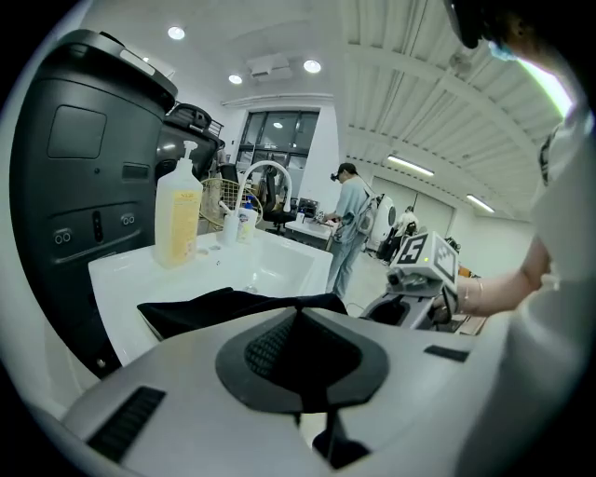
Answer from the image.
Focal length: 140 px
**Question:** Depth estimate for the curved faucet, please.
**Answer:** 0.5 m

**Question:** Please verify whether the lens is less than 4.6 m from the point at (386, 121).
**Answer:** yep

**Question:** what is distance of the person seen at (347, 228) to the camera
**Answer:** 1.4 m

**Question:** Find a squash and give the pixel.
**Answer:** not visible

